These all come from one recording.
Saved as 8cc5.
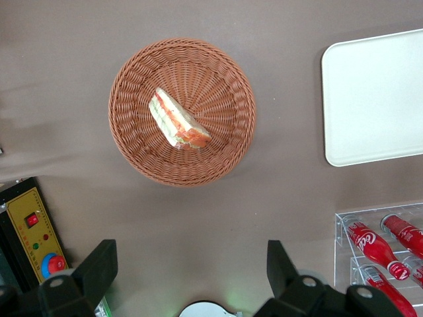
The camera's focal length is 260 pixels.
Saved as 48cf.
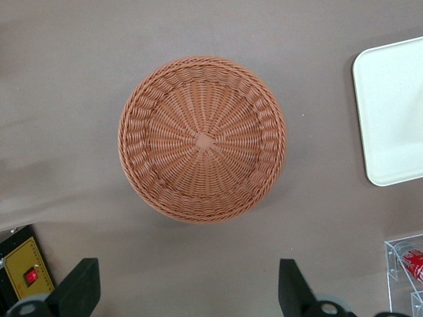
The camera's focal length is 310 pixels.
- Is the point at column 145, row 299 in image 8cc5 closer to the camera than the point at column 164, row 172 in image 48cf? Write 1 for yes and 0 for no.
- 0
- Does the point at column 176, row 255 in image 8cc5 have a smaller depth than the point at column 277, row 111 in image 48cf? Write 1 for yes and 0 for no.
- 0
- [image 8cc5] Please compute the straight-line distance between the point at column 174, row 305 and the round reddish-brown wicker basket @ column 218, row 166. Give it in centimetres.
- about 43.3 centimeters
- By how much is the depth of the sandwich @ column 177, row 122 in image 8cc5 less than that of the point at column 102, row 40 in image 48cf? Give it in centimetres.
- 10.1 centimeters
